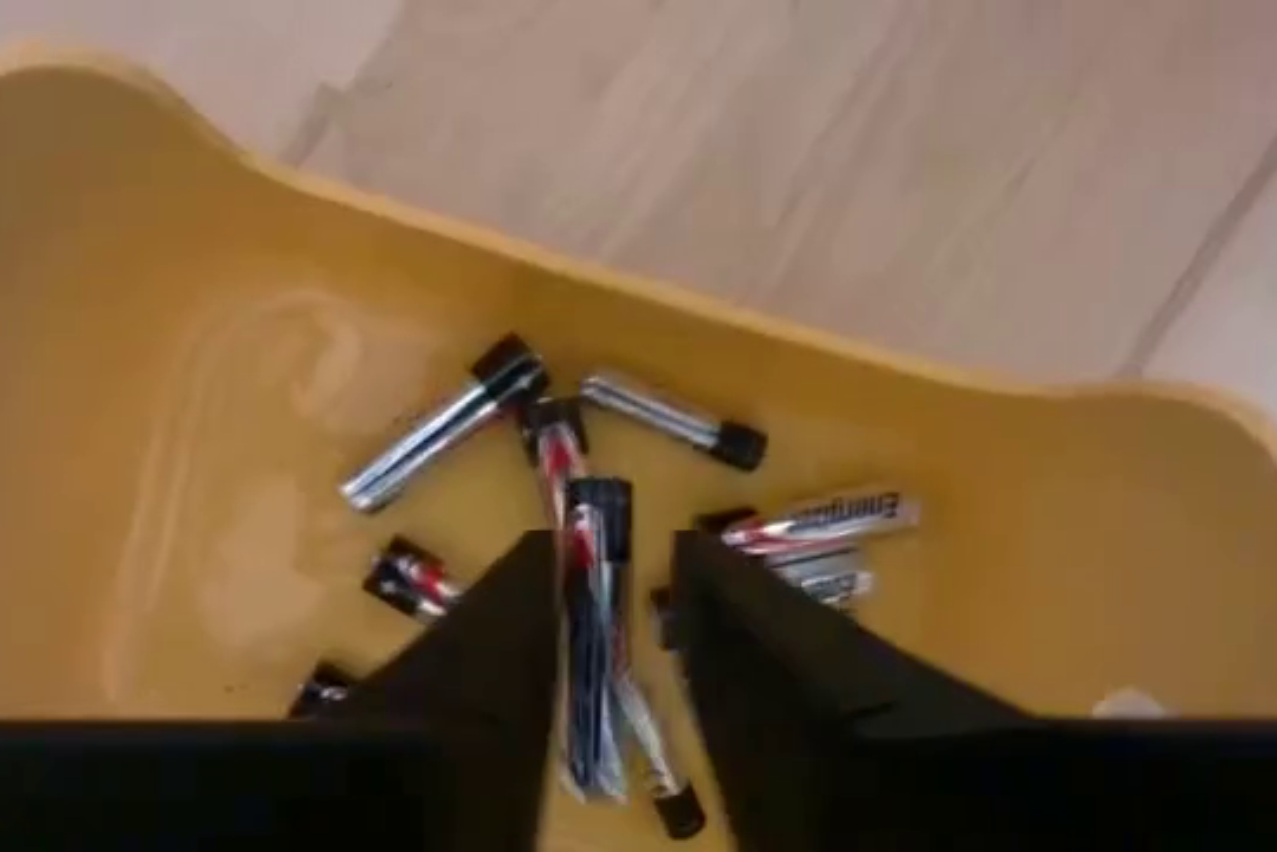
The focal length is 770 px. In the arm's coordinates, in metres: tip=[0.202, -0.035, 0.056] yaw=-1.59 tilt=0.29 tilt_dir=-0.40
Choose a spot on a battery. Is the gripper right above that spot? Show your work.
Battery: at (594, 708)
Where the gripper would land: (614, 569)
Error right in the image ≈ -0.004 m
Error up in the image ≈ -0.017 m
Image right, in the arm's axes = (cos(yaw), sin(yaw)) = (cos(-1.59), sin(-1.59)) = (-0.019, -1.000)
Image up, in the arm's axes = (-sin(yaw), cos(yaw)) = (1.000, -0.019)
Move = error right · image right + error up · image up = -0.004 · (-0.019, -1.000) + (-0.017) · (1.000, -0.019) = (-0.017, 0.004) m
New position = tip + move = (0.202, -0.035) + (-0.017, 0.004) = (0.185, -0.031) m
Length of the move = √((-0.017)² + 0.004²) = 0.017 m
Lined up (within 0.02 m)? 0.017 < 0.02, so yes
